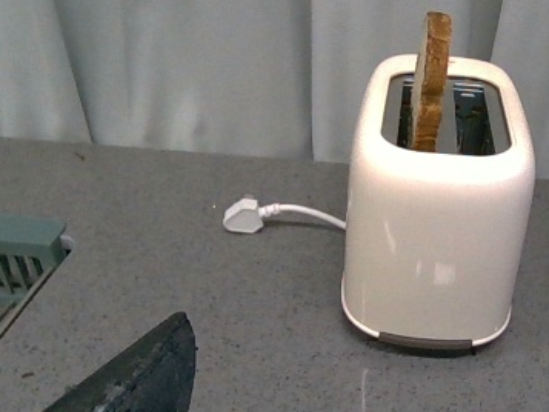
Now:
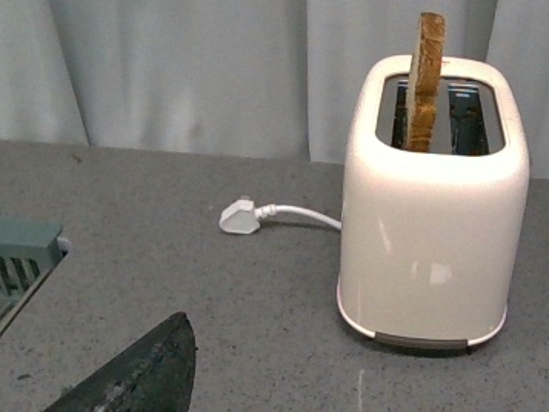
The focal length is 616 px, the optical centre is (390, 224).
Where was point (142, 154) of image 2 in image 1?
[145, 152]
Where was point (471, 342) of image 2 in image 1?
[475, 342]
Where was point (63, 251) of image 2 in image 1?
[67, 249]
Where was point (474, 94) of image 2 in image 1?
[479, 94]
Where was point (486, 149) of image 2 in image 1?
[492, 149]
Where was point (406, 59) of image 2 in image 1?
[412, 58]
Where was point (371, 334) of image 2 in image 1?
[375, 334]
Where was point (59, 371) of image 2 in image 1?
[62, 369]
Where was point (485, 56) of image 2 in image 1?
[489, 56]
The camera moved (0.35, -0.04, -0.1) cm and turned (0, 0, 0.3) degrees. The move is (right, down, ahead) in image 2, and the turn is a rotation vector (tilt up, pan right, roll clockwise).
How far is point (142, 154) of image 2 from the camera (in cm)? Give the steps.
Same point in image 1: (145, 152)
Lens distortion: small
Corrected for the turn = (145, 152) rotated by (0, 0, -0.3) degrees = (145, 153)
Parallax in x = 145 - 142 = 3 px, too small to triangulate
Estimated depth ≈ 73.0 cm
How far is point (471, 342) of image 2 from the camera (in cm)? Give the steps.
Same point in image 1: (475, 342)
Lens distortion: small
Corrected for the turn = (475, 342) rotated by (0, 0, -0.3) degrees = (476, 342)
Parallax in x = 476 - 471 = 5 px, too small to triangulate
Estimated depth ≈ 47.1 cm
